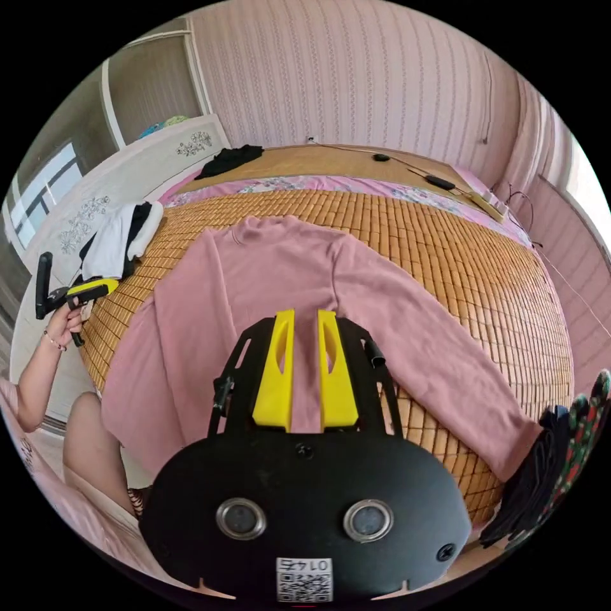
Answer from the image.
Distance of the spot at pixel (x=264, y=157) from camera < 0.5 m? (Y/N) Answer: N
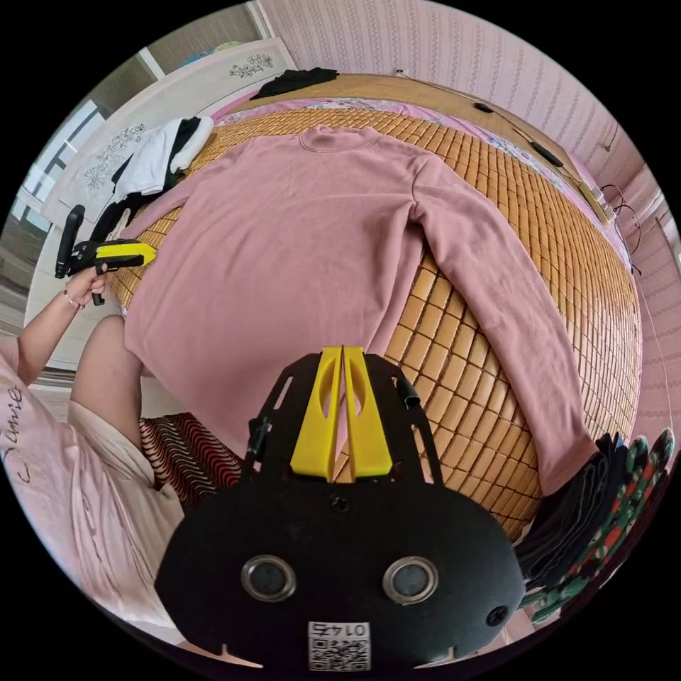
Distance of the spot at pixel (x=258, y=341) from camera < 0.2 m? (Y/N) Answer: N
